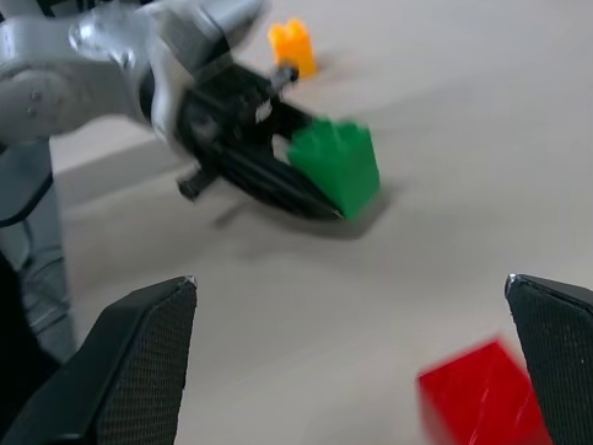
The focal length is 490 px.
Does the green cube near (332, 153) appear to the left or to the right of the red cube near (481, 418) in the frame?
left
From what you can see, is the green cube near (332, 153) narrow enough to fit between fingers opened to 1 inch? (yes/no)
No.
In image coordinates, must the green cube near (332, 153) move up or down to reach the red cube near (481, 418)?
down
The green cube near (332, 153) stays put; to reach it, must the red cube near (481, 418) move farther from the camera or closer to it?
farther
